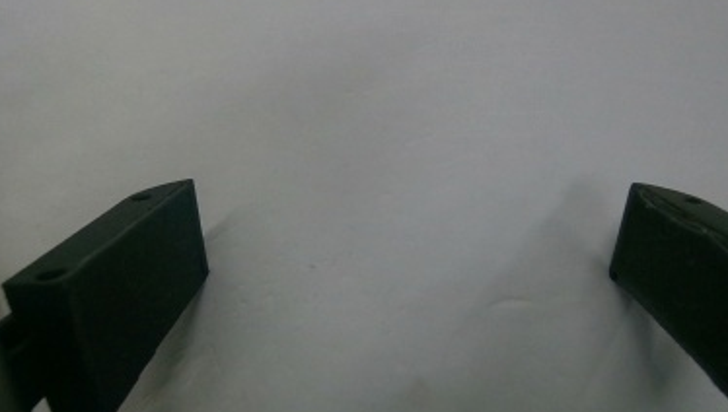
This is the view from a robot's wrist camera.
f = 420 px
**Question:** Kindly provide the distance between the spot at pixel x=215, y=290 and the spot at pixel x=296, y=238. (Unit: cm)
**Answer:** 2.2 cm

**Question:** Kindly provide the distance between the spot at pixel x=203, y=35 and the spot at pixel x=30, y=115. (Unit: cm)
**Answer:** 5.1 cm

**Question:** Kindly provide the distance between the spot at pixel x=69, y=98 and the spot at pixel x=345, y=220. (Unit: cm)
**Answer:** 8.6 cm

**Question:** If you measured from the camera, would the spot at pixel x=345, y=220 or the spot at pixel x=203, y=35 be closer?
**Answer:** the spot at pixel x=345, y=220

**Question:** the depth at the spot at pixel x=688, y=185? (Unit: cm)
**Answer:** 10.5 cm

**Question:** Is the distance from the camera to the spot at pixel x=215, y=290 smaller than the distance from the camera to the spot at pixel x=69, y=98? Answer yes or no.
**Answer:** yes

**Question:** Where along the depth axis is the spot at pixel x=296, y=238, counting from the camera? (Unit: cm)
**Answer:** 10.1 cm

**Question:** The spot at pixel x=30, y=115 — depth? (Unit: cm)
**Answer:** 11.7 cm

